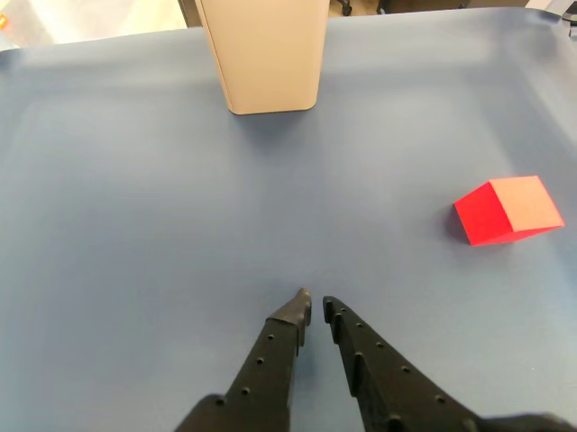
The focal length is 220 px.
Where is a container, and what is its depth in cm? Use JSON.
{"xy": [266, 53], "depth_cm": 14.4}
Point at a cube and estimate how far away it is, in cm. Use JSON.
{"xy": [507, 209], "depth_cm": 11.6}
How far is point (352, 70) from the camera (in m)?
0.196
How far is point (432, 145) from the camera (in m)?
0.169
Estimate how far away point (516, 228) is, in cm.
11.3
